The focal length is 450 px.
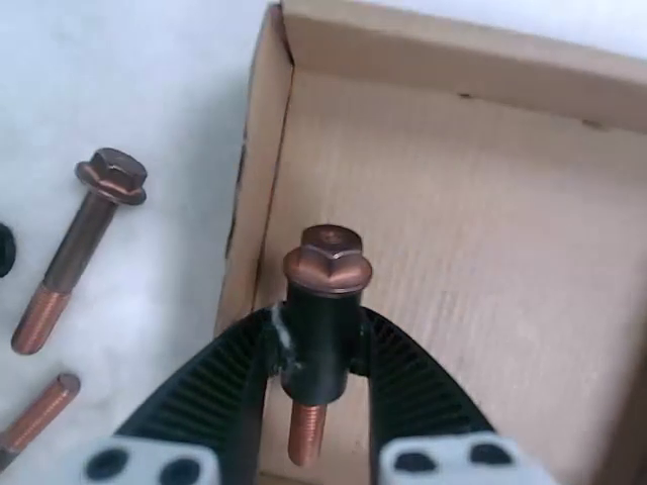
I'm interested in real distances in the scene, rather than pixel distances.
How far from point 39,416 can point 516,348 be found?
0.170 metres

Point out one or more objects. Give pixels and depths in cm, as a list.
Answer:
- black cylindrical sleeve (321, 349): 11.5 cm
- copper hex-head bolt (327, 264): 10.7 cm
- open brown cardboard box (486, 201): 15.3 cm

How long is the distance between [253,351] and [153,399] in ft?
0.082

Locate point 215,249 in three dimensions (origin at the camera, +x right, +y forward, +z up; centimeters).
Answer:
(-4.0, 15.7, -0.2)

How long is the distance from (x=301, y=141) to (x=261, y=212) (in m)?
0.027

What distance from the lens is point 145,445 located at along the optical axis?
7.6cm

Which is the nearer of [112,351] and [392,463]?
[392,463]

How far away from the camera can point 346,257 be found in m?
0.109

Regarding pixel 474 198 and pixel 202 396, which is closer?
pixel 202 396

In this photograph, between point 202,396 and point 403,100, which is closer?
point 202,396

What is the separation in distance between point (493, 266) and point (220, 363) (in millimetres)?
100

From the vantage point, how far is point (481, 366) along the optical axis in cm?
16.6

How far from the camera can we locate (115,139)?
0.150 metres

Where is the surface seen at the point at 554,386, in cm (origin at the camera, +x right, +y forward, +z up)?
(8.1, 16.8, -5.3)

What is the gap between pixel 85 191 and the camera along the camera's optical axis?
153 mm

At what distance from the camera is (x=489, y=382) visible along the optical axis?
167 millimetres

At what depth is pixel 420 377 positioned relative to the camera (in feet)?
0.324

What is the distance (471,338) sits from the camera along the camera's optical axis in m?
0.163
